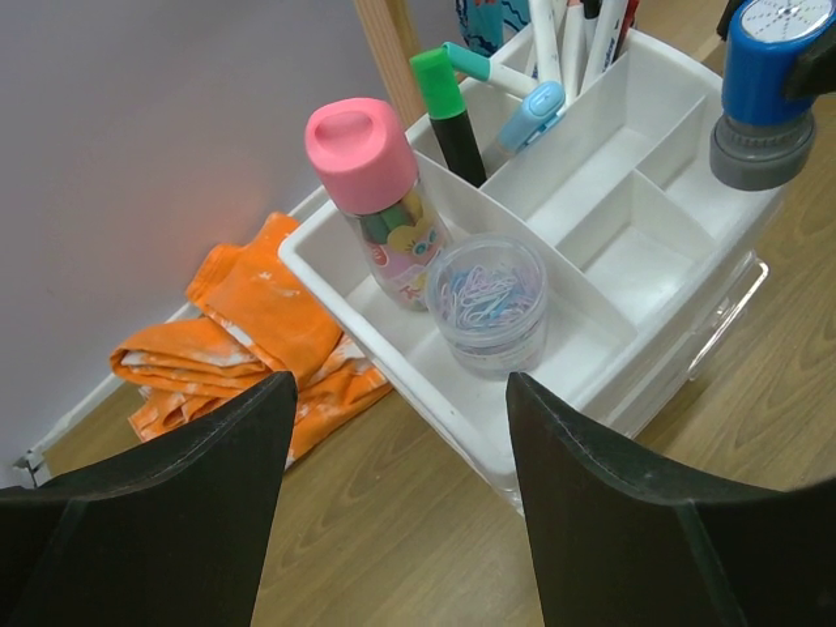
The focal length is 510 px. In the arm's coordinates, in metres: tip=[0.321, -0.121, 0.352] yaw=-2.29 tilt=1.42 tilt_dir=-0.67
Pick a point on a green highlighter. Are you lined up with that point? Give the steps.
Green highlighter: at (431, 65)
Where the gripper would land if lowered vertically: (523, 537)
Offset right in the image ≈ 0.005 m (measured in the arm's xy plane; from this camera angle, the point appears left of the landing spot)
Offset up in the image ≈ 0.185 m
Image right, in the arm's axes = (cos(yaw), sin(yaw)) = (cos(-2.29), sin(-2.29)) = (-0.659, -0.752)
Image up, in the arm's axes = (-sin(yaw), cos(yaw)) = (0.752, -0.659)
Move = offset right * image right + offset up * image up = 0.005 * (-0.659, -0.752) + 0.185 * (0.752, -0.659) = (0.136, -0.126) m
Goal = tip + move = (0.321, -0.121) + (0.136, -0.126) = (0.457, -0.247) m
Distance to move = sqrt(0.136^2 + (-0.126)^2) = 0.185 m
Lined up (within 0.02 m)? 0.185 >= 0.02, so no
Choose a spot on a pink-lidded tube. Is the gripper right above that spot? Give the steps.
Pink-lidded tube: at (358, 149)
Where the gripper would land if lowered vertically: (523, 537)
Offset right in the image ≈ -0.021 m
Offset up in the image ≈ 0.106 m
Image right, in the arm's axes = (cos(yaw), sin(yaw)) = (cos(-2.29), sin(-2.29)) = (-0.659, -0.752)
Image up, in the arm's axes = (-sin(yaw), cos(yaw)) = (0.752, -0.659)
Move = offset right * image right + offset up * image up = -0.021 * (-0.659, -0.752) + 0.106 * (0.752, -0.659) = (0.094, -0.054) m
Goal = tip + move = (0.321, -0.121) + (0.094, -0.054) = (0.415, -0.175) m
Distance to move = sqrt(0.094^2 + (-0.054)^2) = 0.108 m
Lined up (within 0.02 m)? 0.108 >= 0.02, so no
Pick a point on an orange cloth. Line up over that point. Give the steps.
Orange cloth: at (263, 325)
Where the gripper would land if lowered vertically: (523, 537)
Offset right in the image ≈ -0.221 m
Offset up in the image ≈ 0.188 m
Image right, in the arm's axes = (cos(yaw), sin(yaw)) = (cos(-2.29), sin(-2.29)) = (-0.659, -0.752)
Image up, in the arm's axes = (-sin(yaw), cos(yaw)) = (0.752, -0.659)
Move = offset right * image right + offset up * image up = -0.221 * (-0.659, -0.752) + 0.188 * (0.752, -0.659) = (0.287, 0.042) m
Goal = tip + move = (0.321, -0.121) + (0.287, 0.042) = (0.608, -0.079) m
Distance to move = sqrt(0.287^2 + 0.042^2) = 0.290 m
Lined up before moving (within 0.02 m)? 0.290 >= 0.02, so no
